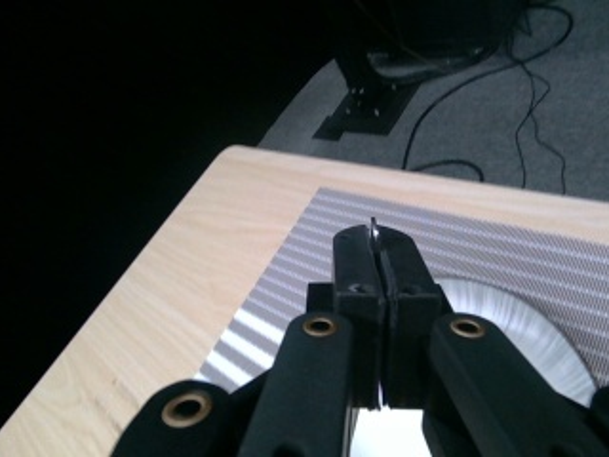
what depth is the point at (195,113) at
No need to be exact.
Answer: 113 centimeters
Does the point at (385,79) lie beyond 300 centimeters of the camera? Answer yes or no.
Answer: no
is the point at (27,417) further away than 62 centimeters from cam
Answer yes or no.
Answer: no
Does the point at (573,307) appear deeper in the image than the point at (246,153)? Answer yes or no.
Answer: no
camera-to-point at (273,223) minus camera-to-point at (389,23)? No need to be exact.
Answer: -101 centimeters
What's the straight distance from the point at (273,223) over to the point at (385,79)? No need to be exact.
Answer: 123 centimeters
